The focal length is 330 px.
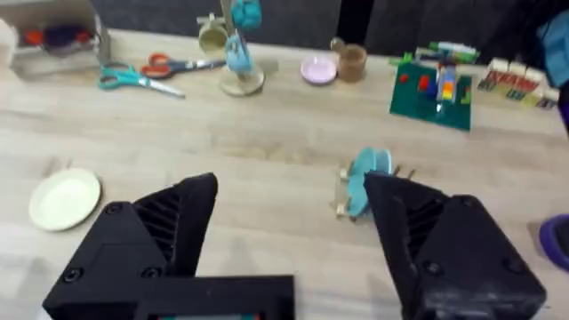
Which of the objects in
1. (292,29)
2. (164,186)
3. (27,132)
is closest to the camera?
(164,186)

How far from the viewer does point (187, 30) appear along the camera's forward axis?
1.874 m

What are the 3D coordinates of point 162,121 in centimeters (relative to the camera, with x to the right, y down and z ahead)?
(-25.4, -6.9, 65.6)

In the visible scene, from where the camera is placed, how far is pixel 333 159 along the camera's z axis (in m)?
0.614

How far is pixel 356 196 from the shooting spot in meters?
0.516

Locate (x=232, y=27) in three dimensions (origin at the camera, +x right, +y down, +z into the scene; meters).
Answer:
(-0.101, -0.232, 0.587)

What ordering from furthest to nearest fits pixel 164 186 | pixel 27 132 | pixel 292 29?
pixel 292 29, pixel 27 132, pixel 164 186

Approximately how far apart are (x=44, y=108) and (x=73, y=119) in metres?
0.073

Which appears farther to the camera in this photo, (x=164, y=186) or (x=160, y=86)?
(x=160, y=86)

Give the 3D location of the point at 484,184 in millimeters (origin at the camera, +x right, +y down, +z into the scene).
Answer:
(357, 53, 592)

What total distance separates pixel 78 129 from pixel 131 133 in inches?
4.18

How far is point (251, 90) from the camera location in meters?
0.690

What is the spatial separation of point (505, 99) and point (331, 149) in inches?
16.00

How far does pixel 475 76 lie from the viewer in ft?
2.406

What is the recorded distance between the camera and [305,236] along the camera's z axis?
538 millimetres

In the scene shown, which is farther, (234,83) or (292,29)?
(292,29)

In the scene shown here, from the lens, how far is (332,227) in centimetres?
54.7

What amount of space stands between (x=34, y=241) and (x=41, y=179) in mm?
117

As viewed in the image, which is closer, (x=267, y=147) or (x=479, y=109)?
(x=267, y=147)

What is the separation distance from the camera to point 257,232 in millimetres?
541

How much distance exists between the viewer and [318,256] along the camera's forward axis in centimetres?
52.2

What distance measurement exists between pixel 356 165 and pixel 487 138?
0.978ft

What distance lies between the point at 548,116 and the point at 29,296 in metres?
0.993
